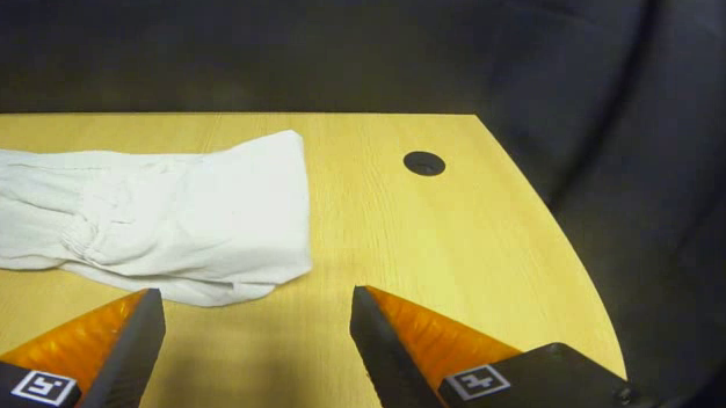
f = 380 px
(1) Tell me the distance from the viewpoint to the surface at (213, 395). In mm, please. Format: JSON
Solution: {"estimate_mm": 226}
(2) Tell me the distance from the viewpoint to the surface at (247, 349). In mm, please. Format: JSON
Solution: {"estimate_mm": 263}
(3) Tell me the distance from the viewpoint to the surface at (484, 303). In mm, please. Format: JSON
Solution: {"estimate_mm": 321}
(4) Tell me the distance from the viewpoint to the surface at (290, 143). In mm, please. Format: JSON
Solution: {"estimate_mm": 389}
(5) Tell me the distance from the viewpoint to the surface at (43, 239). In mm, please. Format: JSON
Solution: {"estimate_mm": 277}
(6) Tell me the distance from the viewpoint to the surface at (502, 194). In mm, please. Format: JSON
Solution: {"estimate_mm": 446}
